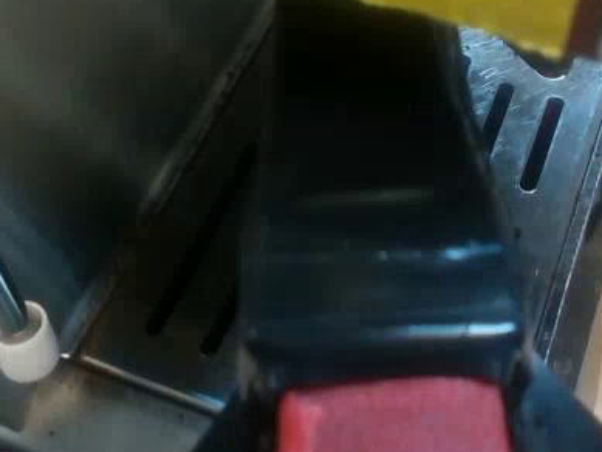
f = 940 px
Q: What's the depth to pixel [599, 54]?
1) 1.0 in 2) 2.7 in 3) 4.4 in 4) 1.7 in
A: 2) 2.7 in
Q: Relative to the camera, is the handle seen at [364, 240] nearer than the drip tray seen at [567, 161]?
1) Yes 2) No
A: 1) Yes
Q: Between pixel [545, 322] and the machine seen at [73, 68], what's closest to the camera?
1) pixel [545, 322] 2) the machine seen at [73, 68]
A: 2) the machine seen at [73, 68]
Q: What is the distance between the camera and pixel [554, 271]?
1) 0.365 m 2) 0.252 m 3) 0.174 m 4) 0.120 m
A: 2) 0.252 m
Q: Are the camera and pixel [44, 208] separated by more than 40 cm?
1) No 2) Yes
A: 1) No
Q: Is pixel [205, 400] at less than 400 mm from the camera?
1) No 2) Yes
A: 2) Yes
